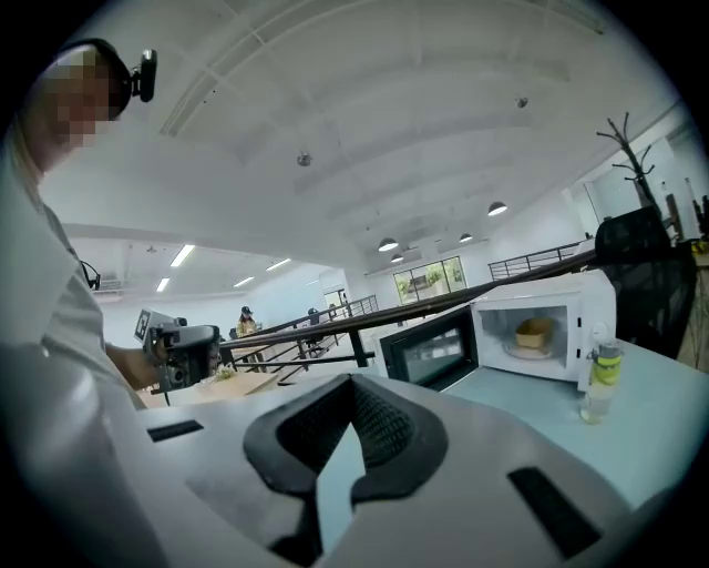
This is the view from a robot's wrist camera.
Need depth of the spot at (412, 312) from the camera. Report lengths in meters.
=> Along the camera's viewing axis, the spot at (412, 312) is 0.831m out.
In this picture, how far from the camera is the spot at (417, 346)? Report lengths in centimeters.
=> The z-distance from the camera to the spot at (417, 346) is 45.3cm.
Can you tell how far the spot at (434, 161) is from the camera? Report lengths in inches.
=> From where the picture was taken, the spot at (434, 161) is about 122.6in away.
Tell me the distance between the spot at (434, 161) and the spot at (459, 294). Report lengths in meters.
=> The estimated distance from the spot at (459, 294) to the spot at (434, 161) is 3.989m.
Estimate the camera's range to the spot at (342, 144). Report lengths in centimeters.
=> The spot at (342, 144) appears at a camera distance of 236.6cm.
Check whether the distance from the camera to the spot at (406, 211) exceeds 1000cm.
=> No
